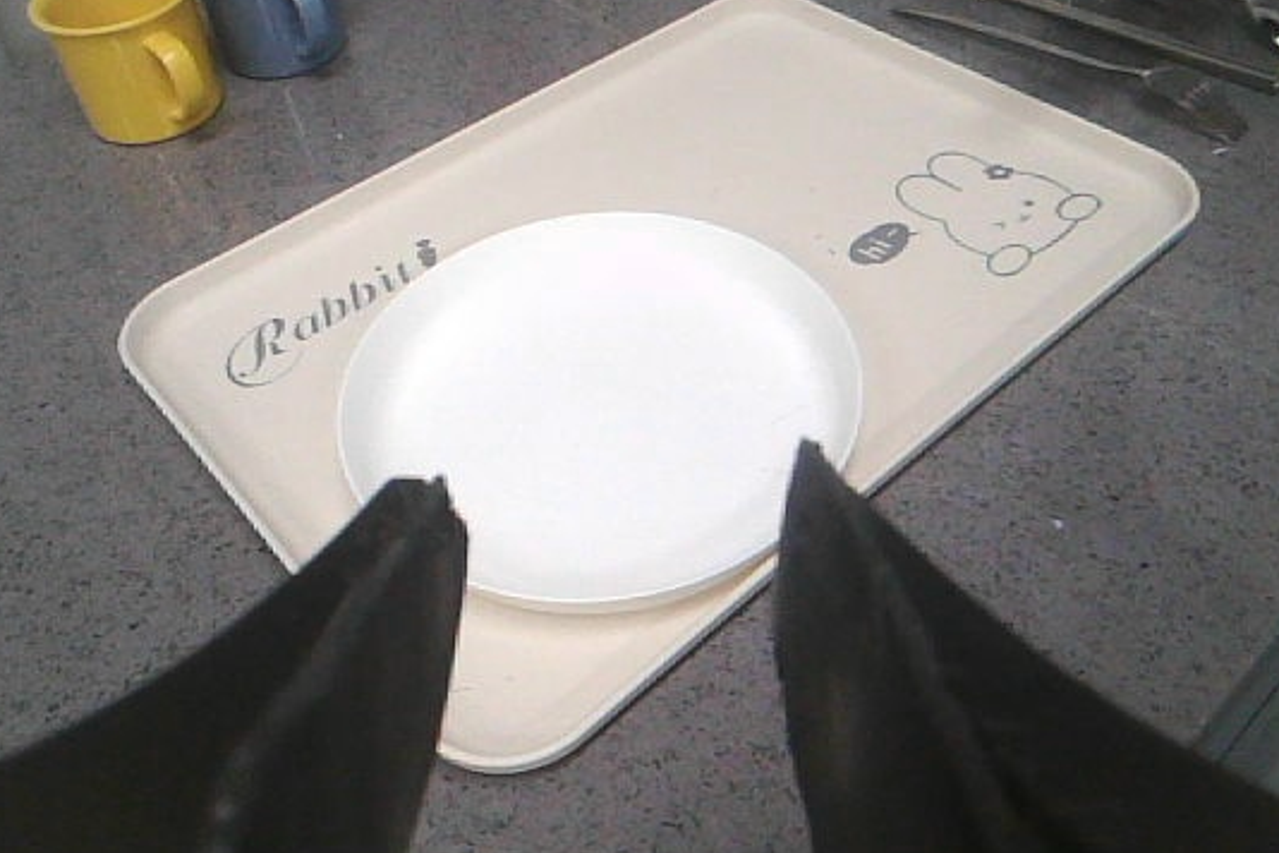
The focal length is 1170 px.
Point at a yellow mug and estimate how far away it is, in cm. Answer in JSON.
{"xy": [120, 17], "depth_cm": 58.4}
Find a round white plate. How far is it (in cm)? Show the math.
Pixel: (609, 377)
Opposite edges: (341, 412), (858, 412)
Apparent span = 858 - 341 = 517 px
Real span ≈ 17.8 cm
Depth = focal length * real span / apparent span = 1170 * 17.8 / 517 = 40.3 cm
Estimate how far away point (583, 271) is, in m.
0.471
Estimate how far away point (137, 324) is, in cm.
46.7
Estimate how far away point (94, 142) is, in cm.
58.7
